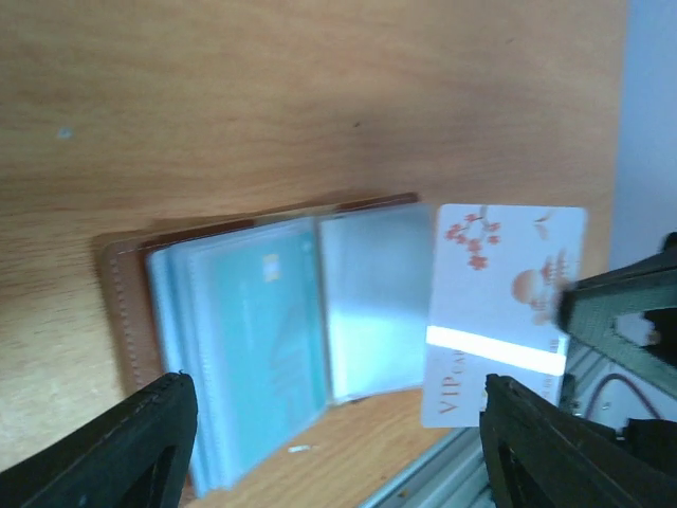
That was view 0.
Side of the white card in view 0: right.
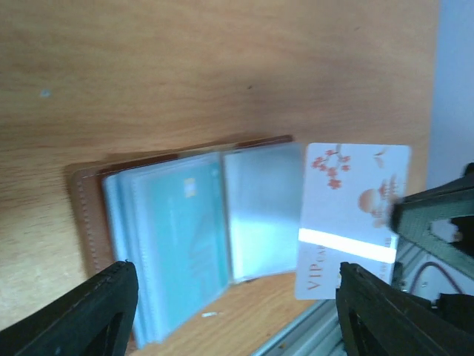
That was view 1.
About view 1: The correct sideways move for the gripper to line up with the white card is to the right.
